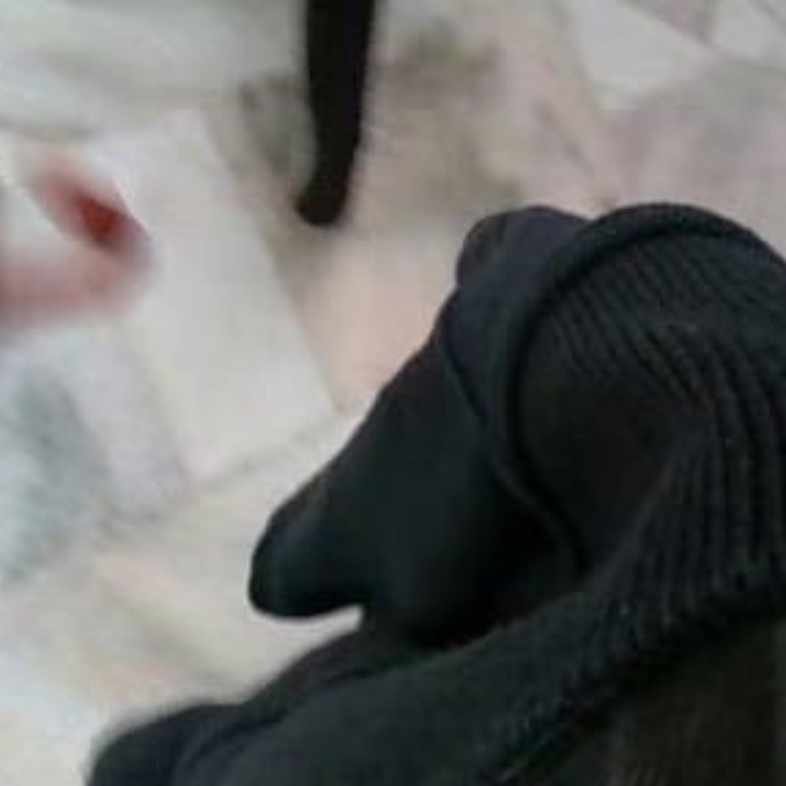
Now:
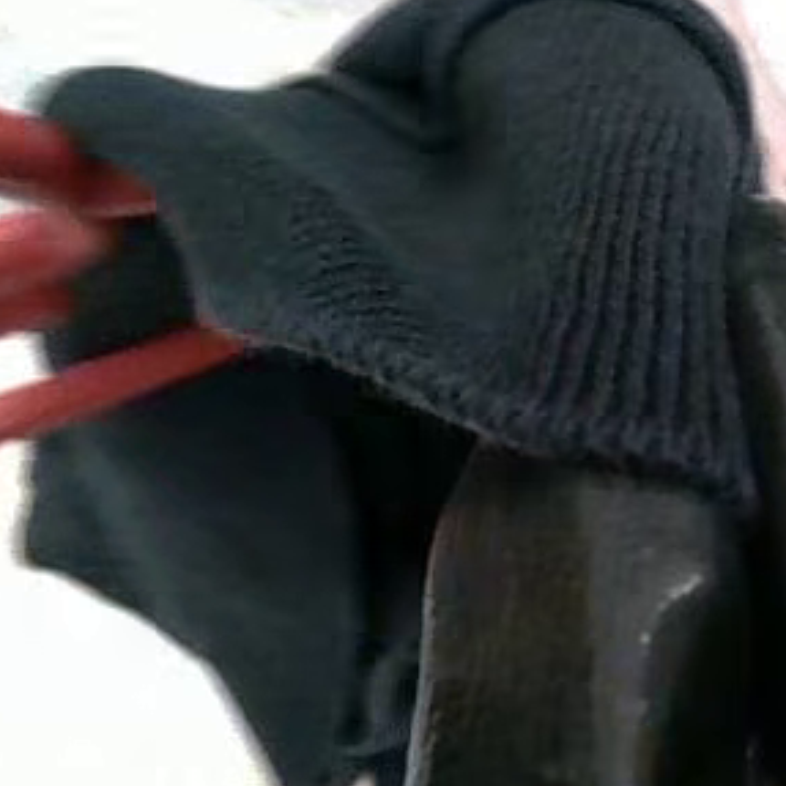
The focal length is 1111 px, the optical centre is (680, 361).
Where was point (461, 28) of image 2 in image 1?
on the gripper
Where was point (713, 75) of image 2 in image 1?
on the gripper
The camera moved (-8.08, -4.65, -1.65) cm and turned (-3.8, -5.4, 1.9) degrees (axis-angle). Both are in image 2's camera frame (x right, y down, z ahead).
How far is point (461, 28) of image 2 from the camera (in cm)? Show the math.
Match in image 1: it moves with the camera, so can't triangulate
Estimated depth ≈ 9.2 cm
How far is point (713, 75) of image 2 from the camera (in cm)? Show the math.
Match in image 1: it moves with the camera, so can't triangulate
Estimated depth ≈ 9.1 cm
